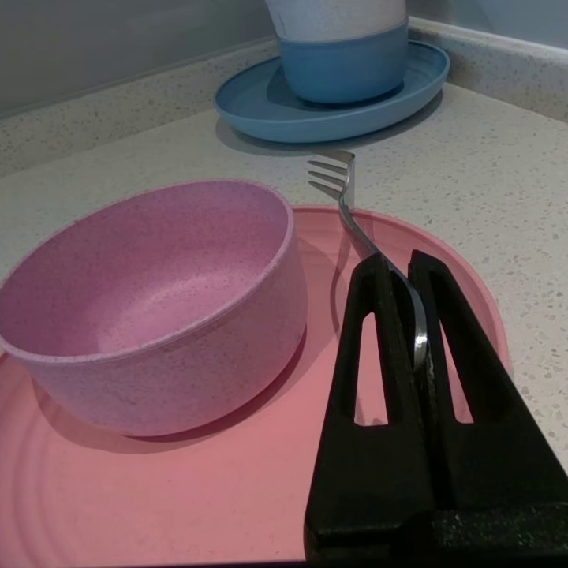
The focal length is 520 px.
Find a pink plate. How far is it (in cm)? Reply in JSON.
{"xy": [59, 494], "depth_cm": 18.6}
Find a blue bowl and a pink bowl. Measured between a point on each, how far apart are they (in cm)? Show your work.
Blue bowl: at (340, 72), depth ≈ 42.2 cm
Pink bowl: at (147, 318), depth ≈ 25.2 cm
Offset across the image ≈ 21.3 cm
Depth offset = 42.2 − 25.2 = 17.0 cm
Distance = √(offset across the image² + depth offset²) = √(21.3² + 17.0²) = 27.3 cm
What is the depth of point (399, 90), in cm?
46.3
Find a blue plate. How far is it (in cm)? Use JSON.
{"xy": [259, 105], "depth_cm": 47.7}
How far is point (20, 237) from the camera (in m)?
0.360
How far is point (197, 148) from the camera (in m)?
0.441
